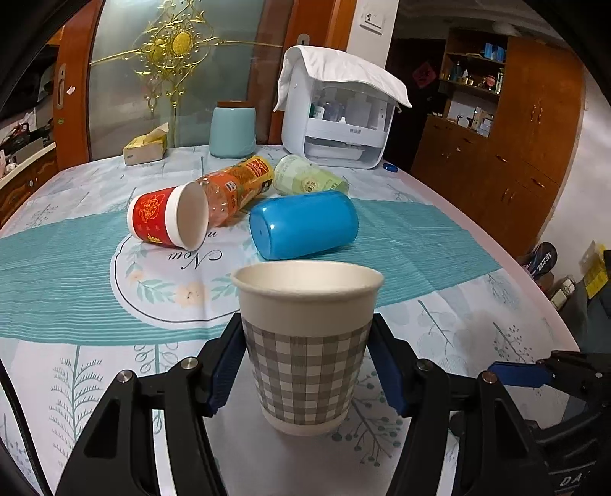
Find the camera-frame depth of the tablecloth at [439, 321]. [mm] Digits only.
211
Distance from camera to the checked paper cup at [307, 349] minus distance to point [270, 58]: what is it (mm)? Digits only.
-425
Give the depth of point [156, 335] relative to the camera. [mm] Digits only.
149
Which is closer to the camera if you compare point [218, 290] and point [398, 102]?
point [218, 290]
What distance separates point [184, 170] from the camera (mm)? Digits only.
402
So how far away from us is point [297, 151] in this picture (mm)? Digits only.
499
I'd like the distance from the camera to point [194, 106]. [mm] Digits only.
517
